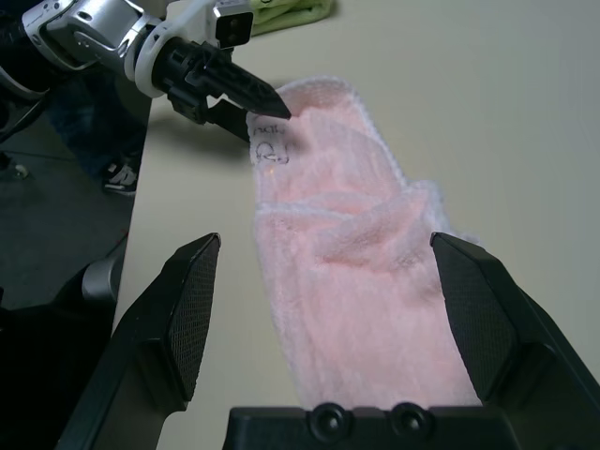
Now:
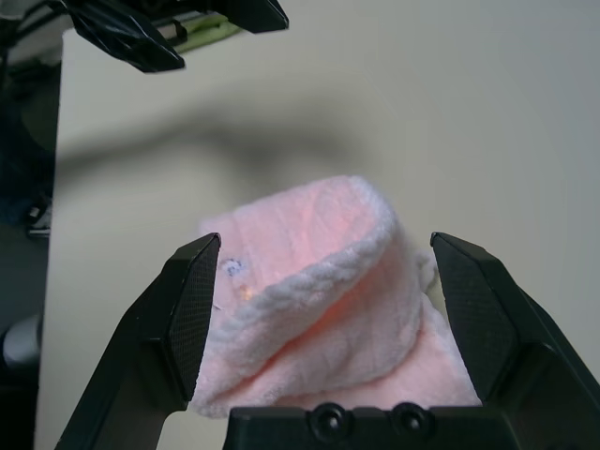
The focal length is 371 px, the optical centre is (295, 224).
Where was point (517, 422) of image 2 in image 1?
on the gripper
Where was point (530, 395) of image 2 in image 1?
on the gripper
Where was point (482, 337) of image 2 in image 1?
on the gripper
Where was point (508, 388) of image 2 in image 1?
on the gripper
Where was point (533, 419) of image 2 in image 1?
on the gripper
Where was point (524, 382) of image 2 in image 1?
on the gripper
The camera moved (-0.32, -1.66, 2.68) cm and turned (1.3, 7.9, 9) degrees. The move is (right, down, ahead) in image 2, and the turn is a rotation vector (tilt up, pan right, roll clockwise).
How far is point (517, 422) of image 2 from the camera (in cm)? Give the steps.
In image 1: it moves with the camera, so can't triangulate
Estimated depth: about 8.1 cm
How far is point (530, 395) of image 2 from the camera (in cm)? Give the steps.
In image 1: it moves with the camera, so can't triangulate
Estimated depth: about 7.8 cm
